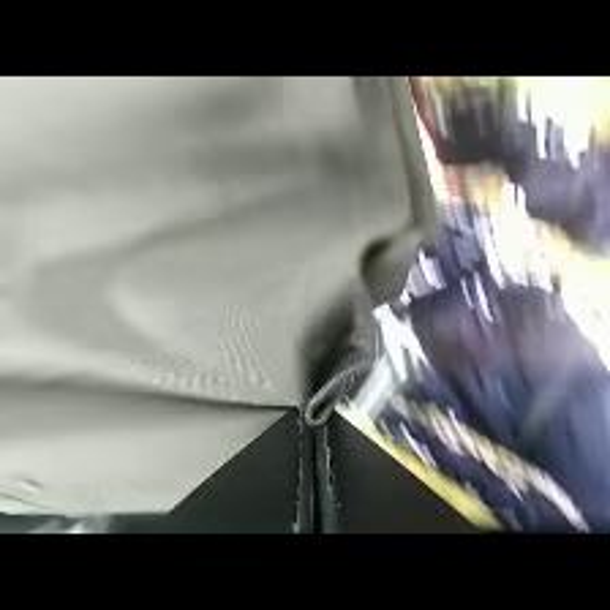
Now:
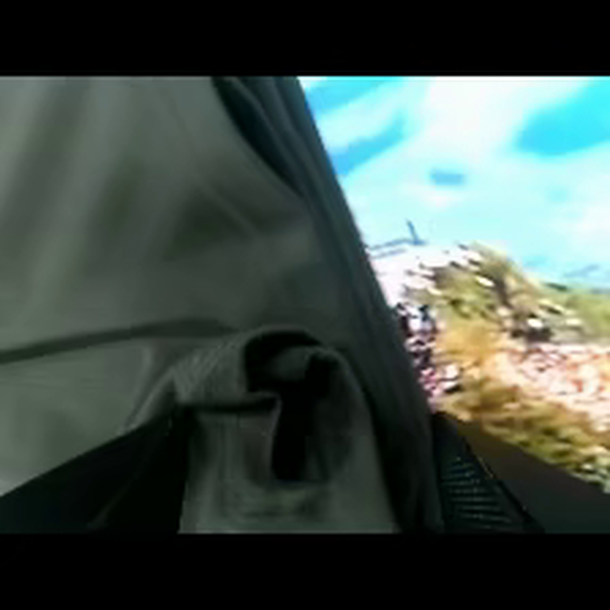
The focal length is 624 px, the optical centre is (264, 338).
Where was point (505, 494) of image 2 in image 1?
on the gripper
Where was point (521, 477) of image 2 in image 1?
on the gripper
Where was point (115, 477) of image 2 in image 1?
on the gripper
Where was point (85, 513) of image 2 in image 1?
on the gripper
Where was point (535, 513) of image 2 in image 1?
on the gripper
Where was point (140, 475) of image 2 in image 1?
on the gripper
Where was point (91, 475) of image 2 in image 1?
on the gripper
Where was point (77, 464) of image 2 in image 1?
on the gripper
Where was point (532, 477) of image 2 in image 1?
on the gripper
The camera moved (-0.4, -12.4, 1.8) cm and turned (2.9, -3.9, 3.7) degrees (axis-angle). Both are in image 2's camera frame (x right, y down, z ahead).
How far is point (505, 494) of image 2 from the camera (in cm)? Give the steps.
In image 1: it moves with the camera, so can't triangulate
Depth ≈ 13.4 cm
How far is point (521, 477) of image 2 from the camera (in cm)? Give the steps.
In image 1: it moves with the camera, so can't triangulate
Depth ≈ 13.0 cm
